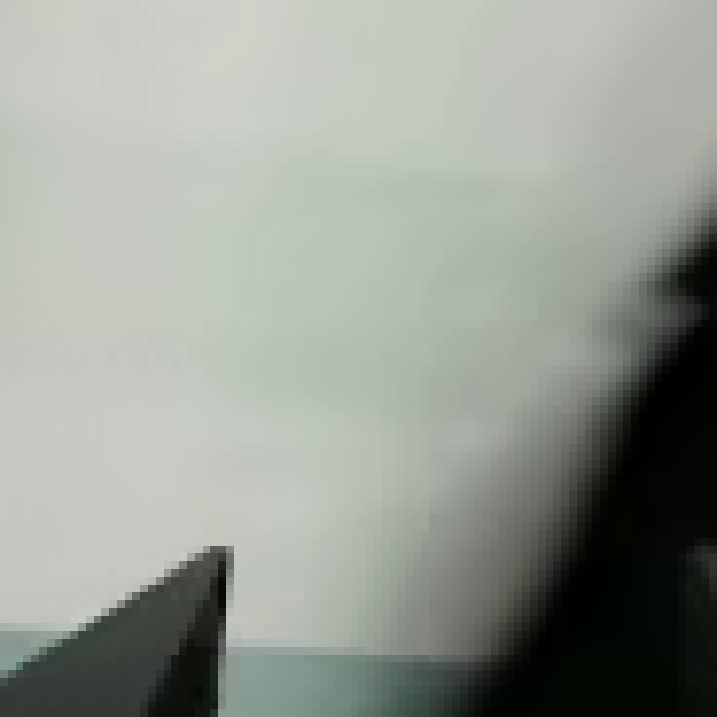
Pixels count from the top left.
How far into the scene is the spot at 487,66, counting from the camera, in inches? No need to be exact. 12 inches
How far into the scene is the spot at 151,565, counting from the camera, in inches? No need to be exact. 13 inches
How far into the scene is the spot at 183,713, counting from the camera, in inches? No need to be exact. 7 inches
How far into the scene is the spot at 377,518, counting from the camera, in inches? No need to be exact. 13 inches
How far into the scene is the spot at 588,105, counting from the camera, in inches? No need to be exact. 12 inches
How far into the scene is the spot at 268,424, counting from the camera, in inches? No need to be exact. 12 inches
